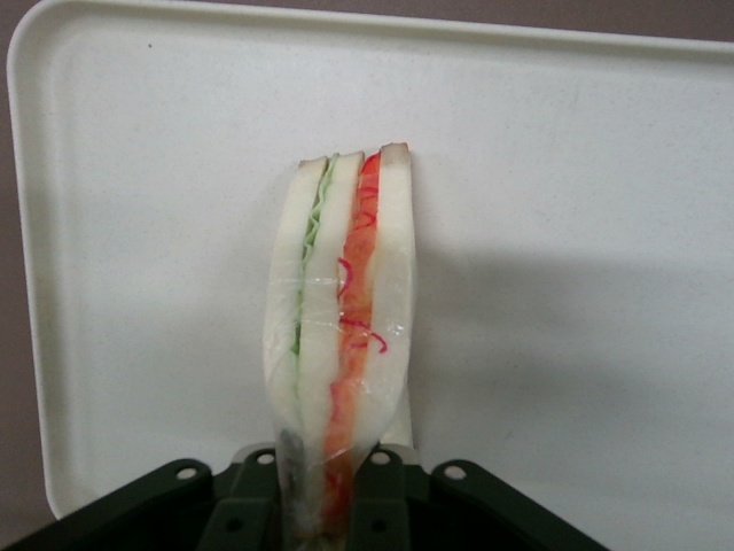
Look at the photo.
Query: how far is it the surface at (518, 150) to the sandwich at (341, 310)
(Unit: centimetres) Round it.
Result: It's about 11 cm.
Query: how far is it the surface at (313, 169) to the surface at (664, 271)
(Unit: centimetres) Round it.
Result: It's about 15 cm.
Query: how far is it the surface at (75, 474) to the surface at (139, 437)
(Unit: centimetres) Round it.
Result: It's about 4 cm.
